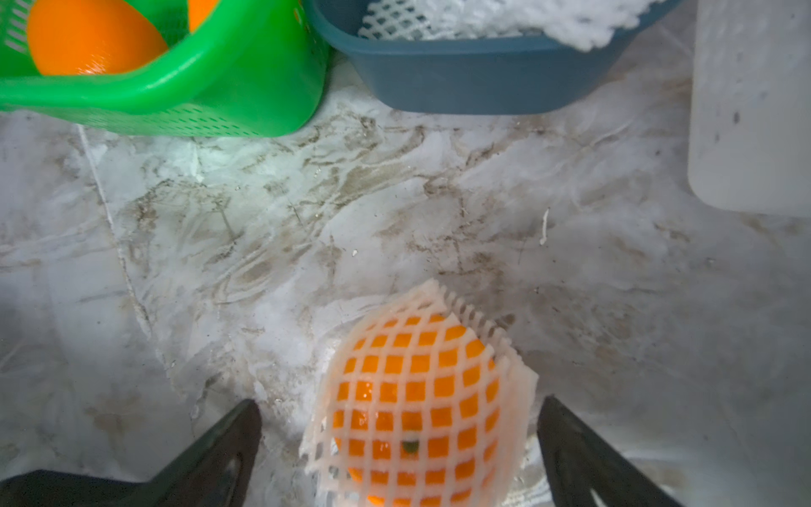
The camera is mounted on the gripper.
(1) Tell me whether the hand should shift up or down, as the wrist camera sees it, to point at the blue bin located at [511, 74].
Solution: up
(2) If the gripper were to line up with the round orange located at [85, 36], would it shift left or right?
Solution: left
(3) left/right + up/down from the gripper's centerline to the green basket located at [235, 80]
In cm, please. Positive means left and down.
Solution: 7.8, -9.6
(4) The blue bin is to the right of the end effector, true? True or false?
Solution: true
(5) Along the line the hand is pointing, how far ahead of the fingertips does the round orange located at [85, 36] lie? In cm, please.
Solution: 14.6
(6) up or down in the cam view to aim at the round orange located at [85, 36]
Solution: up
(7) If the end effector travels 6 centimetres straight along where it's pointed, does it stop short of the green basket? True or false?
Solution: true
